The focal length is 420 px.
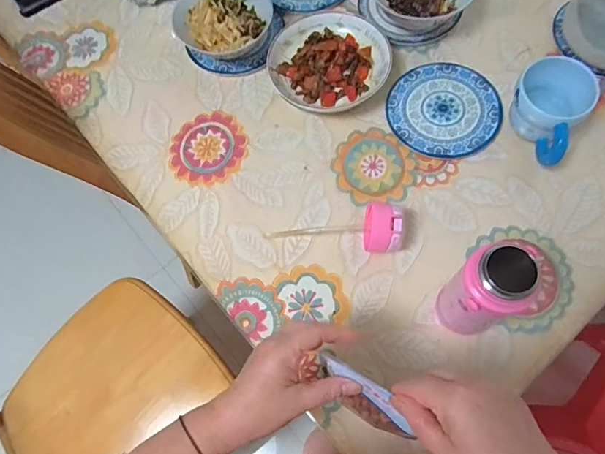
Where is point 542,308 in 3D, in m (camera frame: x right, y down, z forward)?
(0.303, 0.103, 0.513)

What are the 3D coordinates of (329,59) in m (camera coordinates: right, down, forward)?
(0.041, -0.251, 0.647)

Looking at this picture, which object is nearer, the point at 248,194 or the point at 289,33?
the point at 248,194

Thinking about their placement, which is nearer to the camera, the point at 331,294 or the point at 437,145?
the point at 331,294

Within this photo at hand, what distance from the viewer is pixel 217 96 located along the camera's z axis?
26.80 inches

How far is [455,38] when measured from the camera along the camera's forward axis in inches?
27.15

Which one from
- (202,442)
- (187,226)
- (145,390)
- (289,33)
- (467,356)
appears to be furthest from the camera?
(145,390)

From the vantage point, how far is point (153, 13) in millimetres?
758

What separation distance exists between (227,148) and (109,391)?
56.6 cm

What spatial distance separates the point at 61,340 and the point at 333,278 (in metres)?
0.686

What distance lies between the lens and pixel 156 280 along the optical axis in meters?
1.432

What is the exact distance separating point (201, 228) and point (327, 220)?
7.01 inches

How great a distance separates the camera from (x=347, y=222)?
1.879 feet

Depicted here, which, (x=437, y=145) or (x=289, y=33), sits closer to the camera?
(x=437, y=145)

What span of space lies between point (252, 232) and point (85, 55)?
1.491ft

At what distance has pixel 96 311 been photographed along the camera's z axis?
2.975ft

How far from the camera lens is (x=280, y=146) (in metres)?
0.634

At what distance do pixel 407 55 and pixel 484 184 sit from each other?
0.248m

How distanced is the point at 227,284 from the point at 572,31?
2.078 feet

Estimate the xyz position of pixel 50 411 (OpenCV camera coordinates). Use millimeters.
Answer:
(-512, 376, 836)

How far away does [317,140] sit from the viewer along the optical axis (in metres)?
0.630

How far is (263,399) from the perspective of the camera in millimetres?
326

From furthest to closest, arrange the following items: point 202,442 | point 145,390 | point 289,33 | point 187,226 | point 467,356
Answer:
point 145,390 > point 289,33 > point 187,226 > point 467,356 > point 202,442
